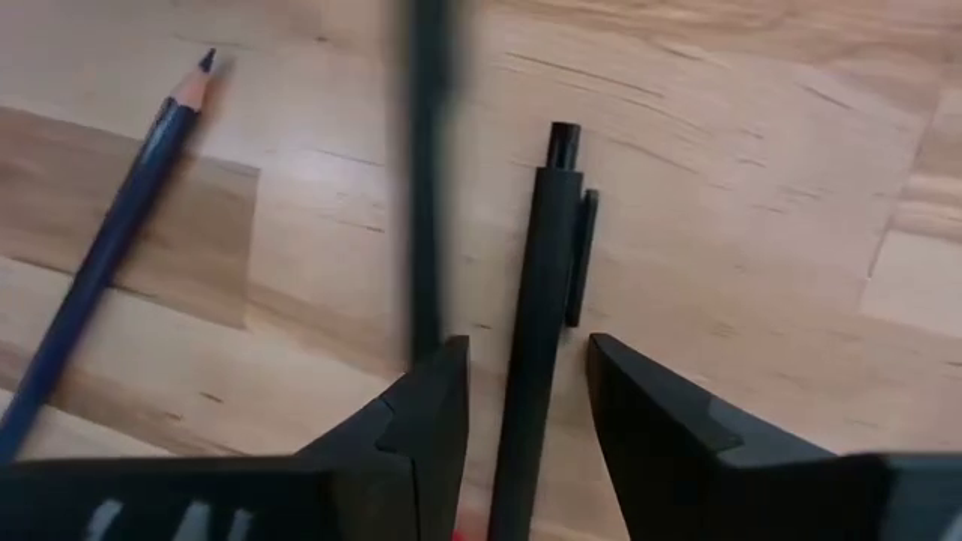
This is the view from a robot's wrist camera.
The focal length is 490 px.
Test item: indicate whether the blurred dark stick located at [429, 181] is located left or right of the gripper.
Left.
What's the spacing between the jaw tips and the dark blue pencil located at [113, 248]?
120 millimeters.
If I'm looking through this camera, how far away is the black pen located at [537, 286]?
106 millimeters.
Find the depth of the blurred dark stick located at [429, 181].
112 millimeters.
